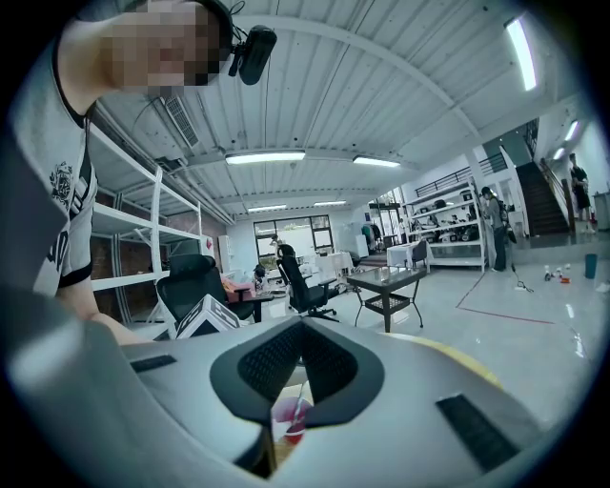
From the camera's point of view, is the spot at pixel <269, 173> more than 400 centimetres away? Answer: no
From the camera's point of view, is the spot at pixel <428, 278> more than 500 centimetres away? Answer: no
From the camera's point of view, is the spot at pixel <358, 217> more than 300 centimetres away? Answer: yes
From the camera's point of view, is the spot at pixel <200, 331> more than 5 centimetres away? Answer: yes
